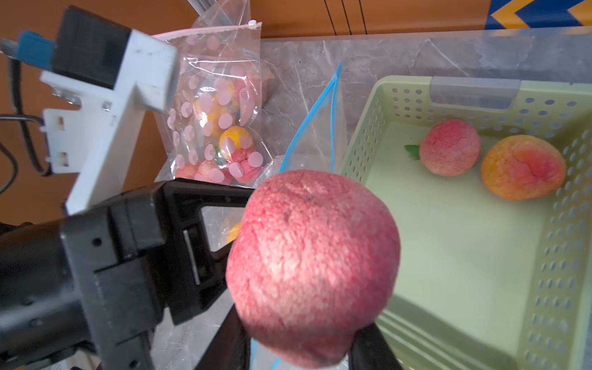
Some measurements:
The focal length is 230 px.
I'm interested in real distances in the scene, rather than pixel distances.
distance from the spot at pixel (418, 35) to the spot at pixel (482, 29) is roughly ten centimetres
Between the spot at pixel (482, 29) and the basket located at (565, 260), the greater distance from the camera belongs to the spot at pixel (482, 29).
The spot at pixel (104, 76) is at a depth of ten centimetres.
In camera coordinates, the spot at pixel (368, 164) has a depth of thirty-three centimetres.
The picture puts the spot at pixel (102, 226) at a depth of eight centimetres.
Seen from the camera, the spot at pixel (330, 357) lies at a depth of seven centimetres.
